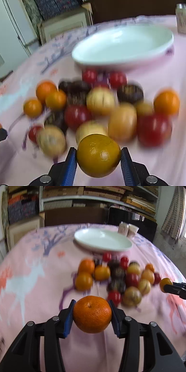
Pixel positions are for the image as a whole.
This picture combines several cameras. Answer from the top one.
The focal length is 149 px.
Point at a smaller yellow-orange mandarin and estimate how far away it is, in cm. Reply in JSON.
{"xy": [99, 156], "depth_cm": 10.6}
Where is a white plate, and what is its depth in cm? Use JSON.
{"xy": [122, 47], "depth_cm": 35.6}
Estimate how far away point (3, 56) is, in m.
1.133
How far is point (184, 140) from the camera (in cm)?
14.9
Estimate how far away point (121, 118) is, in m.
0.166
